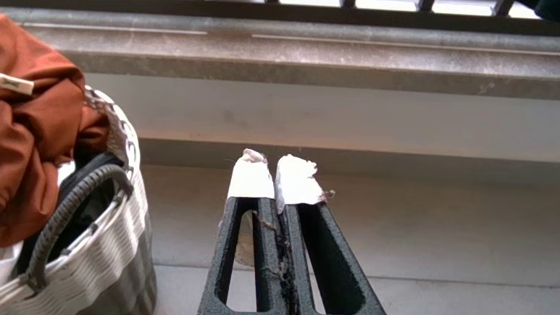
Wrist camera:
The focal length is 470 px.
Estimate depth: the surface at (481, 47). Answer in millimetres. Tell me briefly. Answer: About 863 mm from the camera.
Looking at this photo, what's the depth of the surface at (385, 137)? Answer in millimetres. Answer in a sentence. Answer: Its depth is about 943 mm.
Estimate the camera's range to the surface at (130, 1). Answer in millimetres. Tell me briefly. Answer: Roughly 800 mm from the viewpoint.
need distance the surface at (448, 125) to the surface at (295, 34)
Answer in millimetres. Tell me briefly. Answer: ~334 mm
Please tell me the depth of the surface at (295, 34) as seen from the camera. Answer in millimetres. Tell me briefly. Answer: 843 mm from the camera.
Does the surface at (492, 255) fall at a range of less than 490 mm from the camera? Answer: nope
